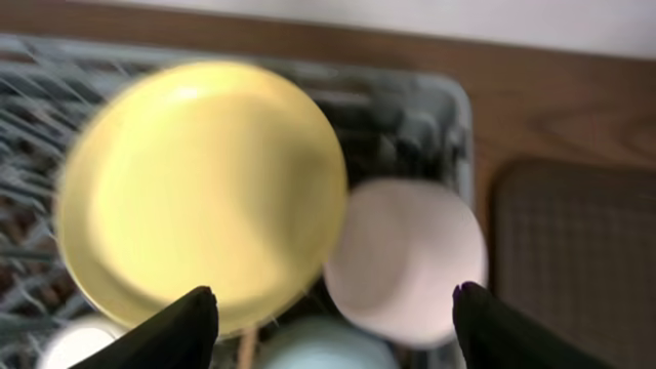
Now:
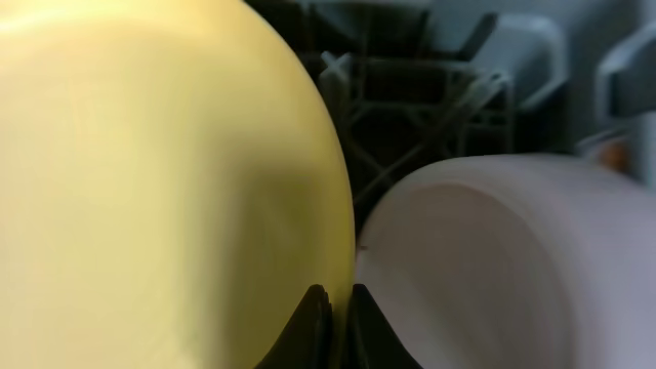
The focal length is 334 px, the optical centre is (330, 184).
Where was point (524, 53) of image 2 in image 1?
[422, 130]
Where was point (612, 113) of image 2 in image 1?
[452, 162]
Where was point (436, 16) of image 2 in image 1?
[372, 110]
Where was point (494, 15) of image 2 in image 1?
[402, 113]
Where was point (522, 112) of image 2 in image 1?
[425, 162]
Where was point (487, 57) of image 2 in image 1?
[404, 131]
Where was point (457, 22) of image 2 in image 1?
[384, 113]
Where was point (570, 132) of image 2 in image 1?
[441, 172]
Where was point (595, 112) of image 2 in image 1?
[447, 161]
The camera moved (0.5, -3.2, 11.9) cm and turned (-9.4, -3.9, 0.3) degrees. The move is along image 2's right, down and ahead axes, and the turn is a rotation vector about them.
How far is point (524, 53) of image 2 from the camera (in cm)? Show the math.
Same point in image 1: (422, 130)
Lens distortion: small
With the camera's turn undone = (422, 130) rotated by (9.4, 3.9, -0.3) degrees = (451, 69)
Parallax in x = 451 - 524 = -73 px
Pixels from centre = 451 - 330 = 121 px
Depth = (focal length × move right - pixels from centre × move ahead) / parallax = (334 × 0.5 - 121 × 11.9) / (-73) = (167 - 1439.9) / (-73) = -1272.9 / (-73) = 17.4 cm
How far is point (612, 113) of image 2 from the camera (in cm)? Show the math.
Same point in image 1: (452, 162)
Lens distortion: small
With the camera's turn undone = (452, 162) rotated by (9.4, 3.9, -0.3) degrees = (482, 104)
Parallax in x = 482 - 612 = -130 px
Pixels from centre = 482 - 330 = 152 px
Depth = (focal length × move right - pixels from centre × move ahead) / parallax = (334 × 0.5 - 152 × 11.9) / (-130) = (167 - 1808.8) / (-130) = -1641.8 / (-130) = 12.6 cm
